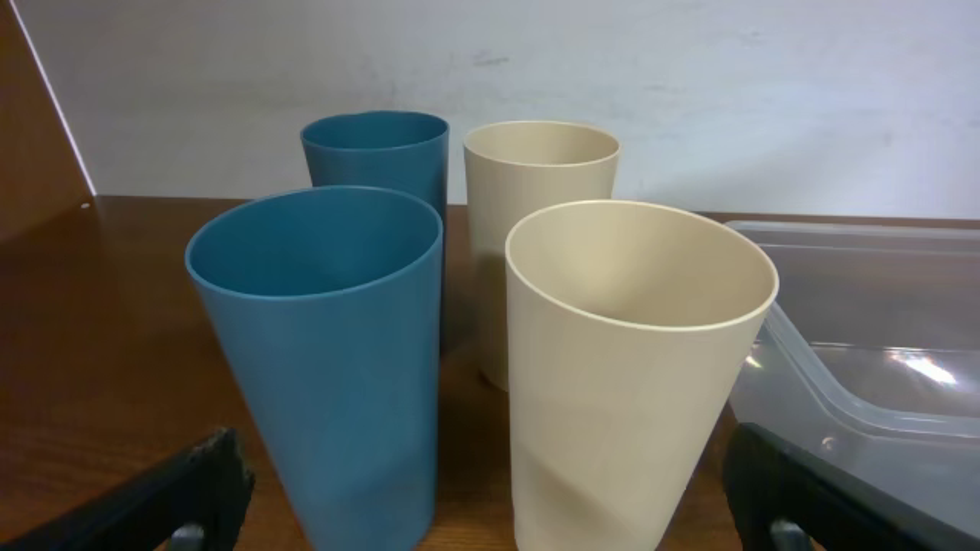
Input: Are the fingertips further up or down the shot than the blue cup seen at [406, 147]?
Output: Down
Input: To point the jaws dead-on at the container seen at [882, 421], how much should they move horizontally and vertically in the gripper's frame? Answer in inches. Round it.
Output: 6in to the right, then 3in down
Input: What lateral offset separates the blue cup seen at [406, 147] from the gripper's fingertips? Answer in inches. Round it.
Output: 2in to the left
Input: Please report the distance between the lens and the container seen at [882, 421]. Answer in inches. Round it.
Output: Roughly 8in
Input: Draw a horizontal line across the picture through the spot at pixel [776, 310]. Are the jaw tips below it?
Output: Yes
